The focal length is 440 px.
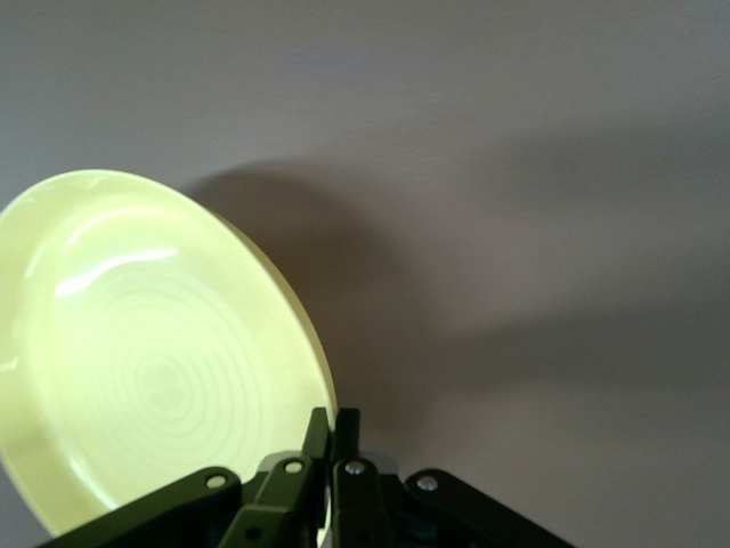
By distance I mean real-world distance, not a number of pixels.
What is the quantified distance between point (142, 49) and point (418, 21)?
0.14m

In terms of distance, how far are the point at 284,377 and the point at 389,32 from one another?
14.9 cm

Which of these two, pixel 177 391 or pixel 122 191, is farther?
pixel 177 391

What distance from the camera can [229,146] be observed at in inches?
8.53

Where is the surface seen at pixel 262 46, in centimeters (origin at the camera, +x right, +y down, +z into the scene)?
(-4.8, -10.5, 20.0)

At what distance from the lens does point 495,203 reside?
19.5cm

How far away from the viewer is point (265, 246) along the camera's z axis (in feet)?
0.74

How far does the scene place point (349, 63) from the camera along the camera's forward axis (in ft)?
0.64

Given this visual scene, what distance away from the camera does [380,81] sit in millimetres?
193

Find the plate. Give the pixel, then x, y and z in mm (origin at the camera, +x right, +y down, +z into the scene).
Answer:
[149,355], at (-91, 33, 183)

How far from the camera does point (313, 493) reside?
0.12 metres

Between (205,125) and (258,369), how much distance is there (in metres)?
0.13

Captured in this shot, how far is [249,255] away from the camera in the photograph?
0.15 meters

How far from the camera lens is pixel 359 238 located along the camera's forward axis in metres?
0.21

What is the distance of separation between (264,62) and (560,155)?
5.45 inches

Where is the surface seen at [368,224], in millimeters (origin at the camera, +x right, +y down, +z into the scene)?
(1, -24, 211)

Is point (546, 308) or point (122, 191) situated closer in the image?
point (122, 191)

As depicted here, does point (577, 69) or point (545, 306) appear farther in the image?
point (545, 306)
